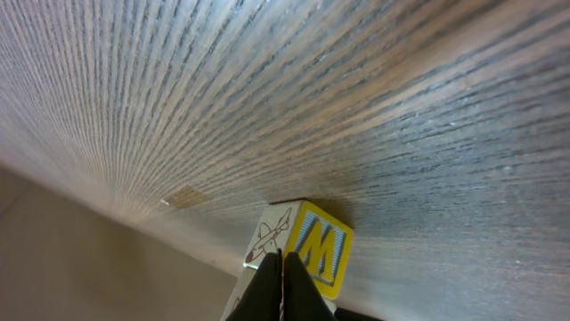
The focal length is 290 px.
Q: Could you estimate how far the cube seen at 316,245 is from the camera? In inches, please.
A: 4.4 in
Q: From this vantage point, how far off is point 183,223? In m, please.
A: 0.307 m
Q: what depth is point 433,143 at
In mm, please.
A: 61 mm
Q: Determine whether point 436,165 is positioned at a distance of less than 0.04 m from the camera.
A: no
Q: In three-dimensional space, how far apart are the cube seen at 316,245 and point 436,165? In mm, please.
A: 60 mm
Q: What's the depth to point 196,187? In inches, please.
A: 6.3 in
